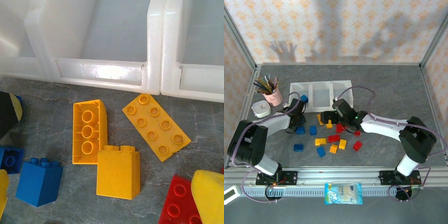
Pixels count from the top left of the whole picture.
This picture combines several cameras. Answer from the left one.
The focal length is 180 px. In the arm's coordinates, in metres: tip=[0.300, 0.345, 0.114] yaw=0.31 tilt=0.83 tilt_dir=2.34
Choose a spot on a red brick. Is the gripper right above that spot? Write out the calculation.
Red brick: at (179, 207)
Where the gripper would land: (137, 172)
Gap right in the picture ~ 0.031 m
Gap up in the picture ~ -0.027 m
Picture right, in the arm's axes = (cos(yaw), sin(yaw)) = (cos(0.31), sin(0.31)) = (0.952, 0.305)
Picture up, in the arm's axes = (-sin(yaw), cos(yaw)) = (-0.305, 0.952)
Move = gap right * picture right + gap up * picture up = 0.031 * (0.952, 0.305) + (-0.027) * (-0.305, 0.952) = (0.038, -0.016) m
New position = tip + move = (0.300, 0.345) + (0.038, -0.016) = (0.338, 0.329) m
Length of the move = sqrt(0.038**2 + (-0.016)**2) = 0.041 m
Lined up (within 0.02 m)? 0.041 >= 0.02, so no
